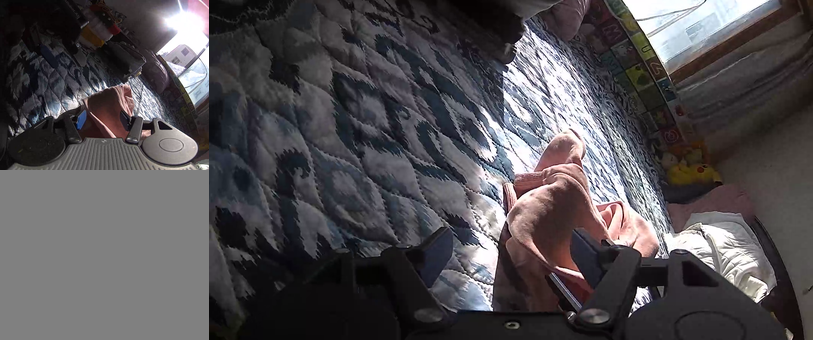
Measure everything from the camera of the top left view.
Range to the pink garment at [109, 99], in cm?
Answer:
I'd estimate 19.5 centimetres.
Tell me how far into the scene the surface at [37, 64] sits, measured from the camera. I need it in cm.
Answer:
It's 21.1 centimetres away.
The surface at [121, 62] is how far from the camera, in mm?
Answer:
Roughly 518 millimetres.
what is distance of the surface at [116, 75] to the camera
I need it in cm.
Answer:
Approximately 51.4 centimetres.
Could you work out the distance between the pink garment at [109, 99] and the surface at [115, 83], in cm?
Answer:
That's roughly 26.2 centimetres.
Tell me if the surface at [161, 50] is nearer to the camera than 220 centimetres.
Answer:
yes
